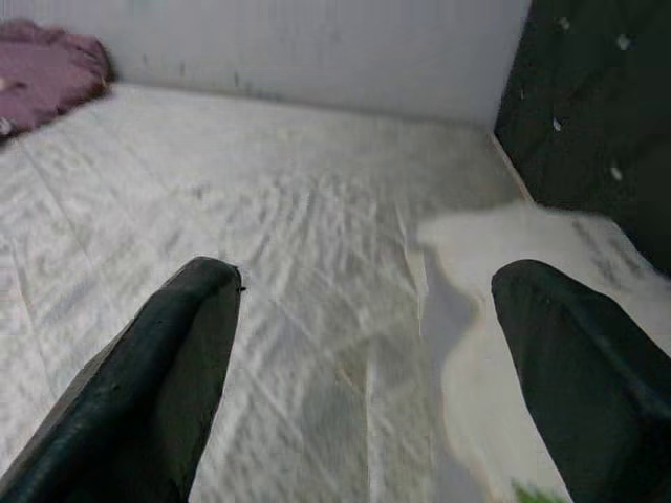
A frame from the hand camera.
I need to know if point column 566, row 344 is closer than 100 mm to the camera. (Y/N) Y
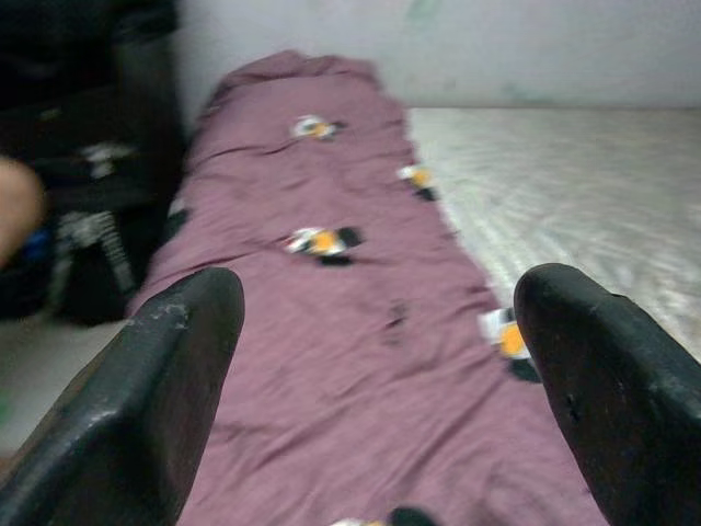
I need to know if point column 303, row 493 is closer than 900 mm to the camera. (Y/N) Y
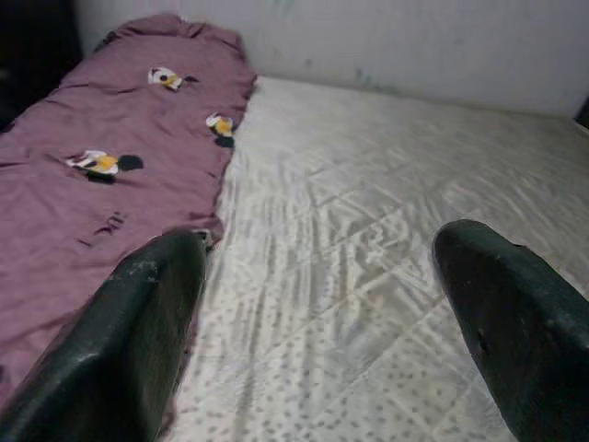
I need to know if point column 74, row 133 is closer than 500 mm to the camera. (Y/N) N
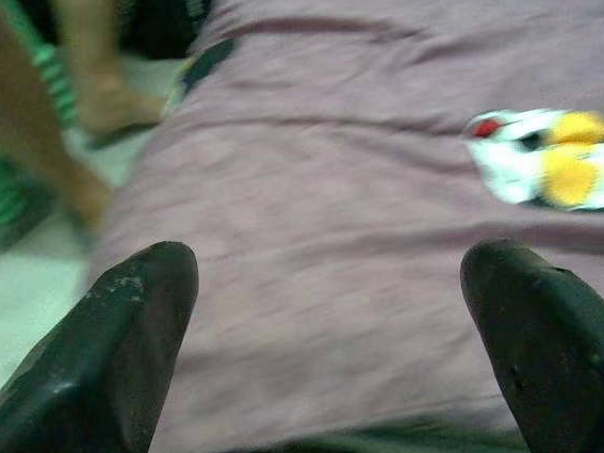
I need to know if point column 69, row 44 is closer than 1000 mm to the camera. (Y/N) Y
